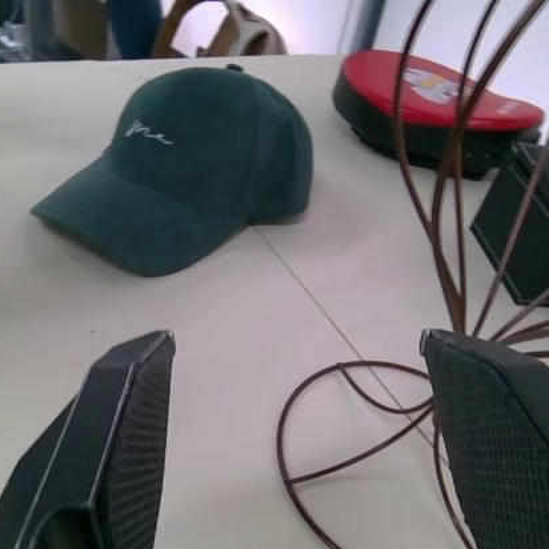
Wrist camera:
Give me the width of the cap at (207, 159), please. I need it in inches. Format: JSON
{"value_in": 5.6}

